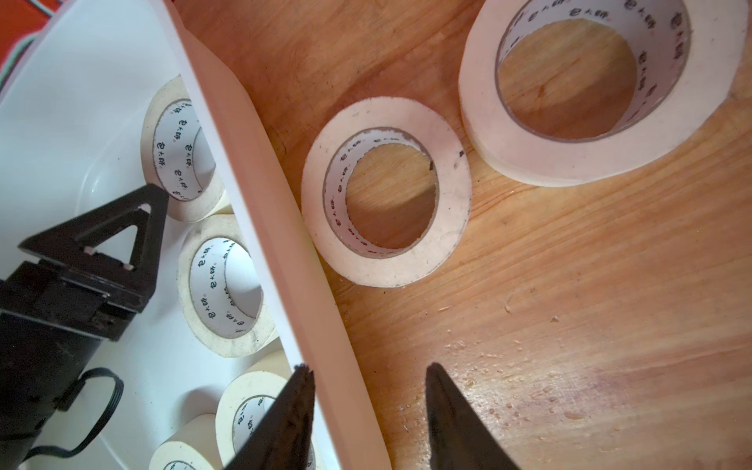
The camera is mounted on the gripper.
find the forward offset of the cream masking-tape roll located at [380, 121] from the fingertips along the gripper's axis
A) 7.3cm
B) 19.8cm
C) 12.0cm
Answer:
C) 12.0cm
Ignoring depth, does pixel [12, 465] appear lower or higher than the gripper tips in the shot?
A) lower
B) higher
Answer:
A) lower
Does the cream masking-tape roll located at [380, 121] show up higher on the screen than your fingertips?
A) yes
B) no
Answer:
A) yes
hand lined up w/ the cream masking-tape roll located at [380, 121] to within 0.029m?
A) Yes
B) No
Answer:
B) No
